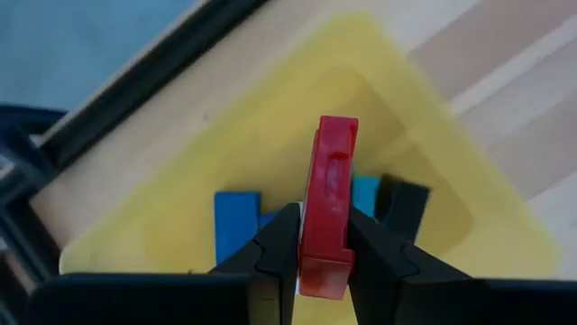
Estimate the distance from the camera to the spot at pixel (526, 224).

8.5 inches

Could you estimate how far the small red block located at (328, 171) is from the camera?

3.4 inches

Please compute the straight-line distance between the spot at pixel (325, 160) and the spot at pixel (123, 241).

9.5 inches

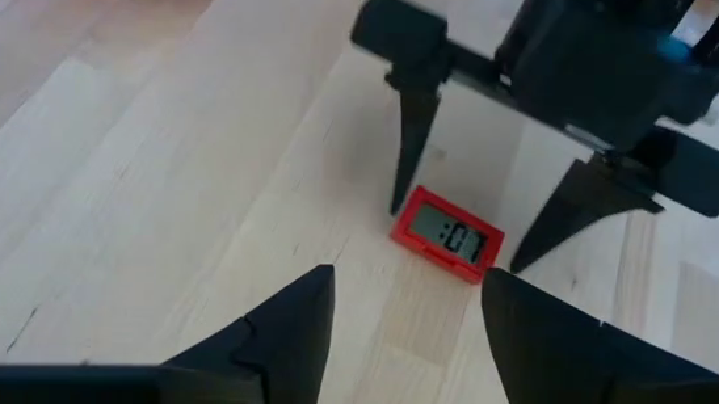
Estimate the distance from the camera to the spot at pixel (196, 354).

2.4 inches

Could you estimate how far the block located at (446, 235) is from the camera?

10.0 inches

Please compute the straight-line distance between the block located at (446, 235) and the spot at pixel (196, 354).

8.2 inches

